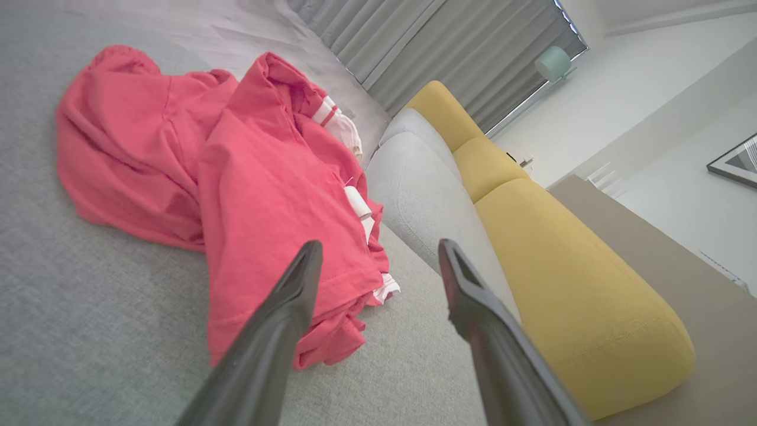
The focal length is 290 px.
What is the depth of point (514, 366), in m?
0.063
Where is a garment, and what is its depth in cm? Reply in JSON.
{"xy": [203, 166], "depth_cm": 16.1}
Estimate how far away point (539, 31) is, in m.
2.991
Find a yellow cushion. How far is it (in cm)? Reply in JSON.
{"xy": [605, 330], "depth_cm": 70.9}
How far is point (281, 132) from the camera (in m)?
0.222
